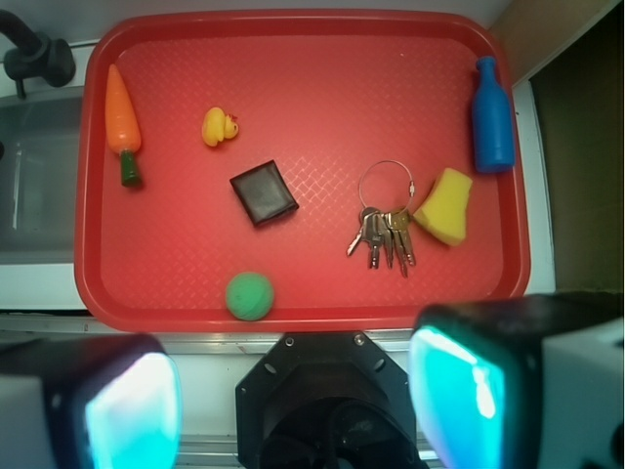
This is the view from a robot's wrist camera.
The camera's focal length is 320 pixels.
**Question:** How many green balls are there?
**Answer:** One green ball.

**Question:** Work out how far the yellow sponge wedge seen at (445, 204) is from the camera's viewpoint. (in centimetres)
**Answer:** 29.3 centimetres

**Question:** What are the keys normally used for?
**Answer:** Opening locks.

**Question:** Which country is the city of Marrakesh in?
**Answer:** Marrakesh is in Morocco.

**Question:** Checking: how far is the small yellow duck seen at (218, 126) from my camera right now (centimetres)?
**Answer:** 29.0 centimetres

**Question:** Compared with the green ball seen at (249, 295), is point (276, 65) closer to the camera? Answer yes or no.
**Answer:** no

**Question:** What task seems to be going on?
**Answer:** A robot gripper seems about to pick up small items from a tray.

